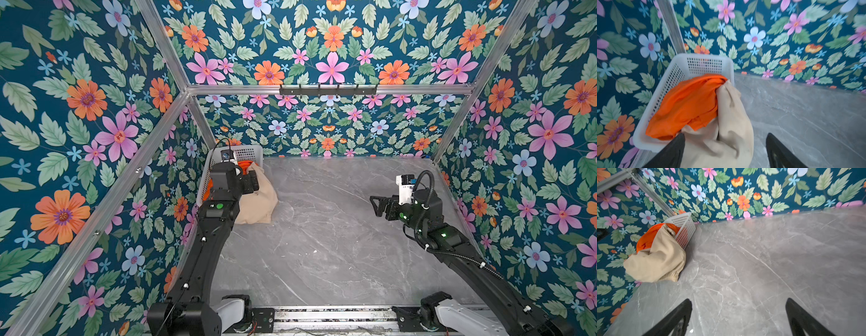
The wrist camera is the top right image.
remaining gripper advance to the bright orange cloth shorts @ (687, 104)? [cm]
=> 13.5 cm
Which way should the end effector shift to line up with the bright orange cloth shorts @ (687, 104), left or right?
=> left
